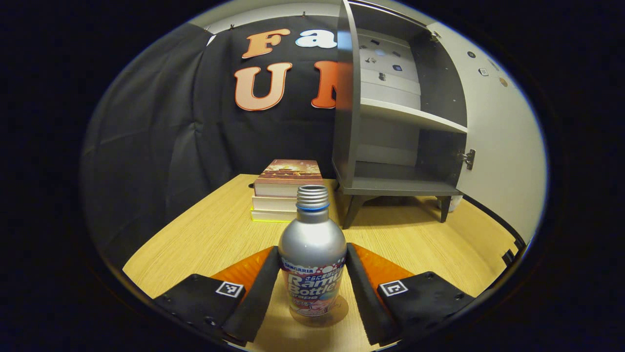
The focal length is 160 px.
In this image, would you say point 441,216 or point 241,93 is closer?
point 441,216

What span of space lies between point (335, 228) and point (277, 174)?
12.72 inches

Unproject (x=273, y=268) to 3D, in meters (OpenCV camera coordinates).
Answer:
(-0.032, 0.085, 0.107)

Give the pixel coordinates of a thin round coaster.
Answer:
(337,313)

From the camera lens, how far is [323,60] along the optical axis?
57.5 cm

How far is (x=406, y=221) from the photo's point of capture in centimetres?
39.6

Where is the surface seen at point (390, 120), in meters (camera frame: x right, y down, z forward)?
(0.288, -0.238, 0.488)

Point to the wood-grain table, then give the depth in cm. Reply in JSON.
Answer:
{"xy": [210, 239], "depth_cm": 29.4}

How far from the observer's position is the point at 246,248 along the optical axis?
11.47 inches

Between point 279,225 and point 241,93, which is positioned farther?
point 241,93

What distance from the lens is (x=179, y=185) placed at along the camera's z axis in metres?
0.612

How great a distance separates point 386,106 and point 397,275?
322 millimetres

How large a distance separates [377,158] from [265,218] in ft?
1.513

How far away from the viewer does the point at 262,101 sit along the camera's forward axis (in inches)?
26.54

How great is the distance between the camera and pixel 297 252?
0.342 feet

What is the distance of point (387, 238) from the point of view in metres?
0.331

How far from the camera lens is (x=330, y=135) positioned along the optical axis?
707 mm

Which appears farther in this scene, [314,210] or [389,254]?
[389,254]

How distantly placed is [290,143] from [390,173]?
49.5 cm
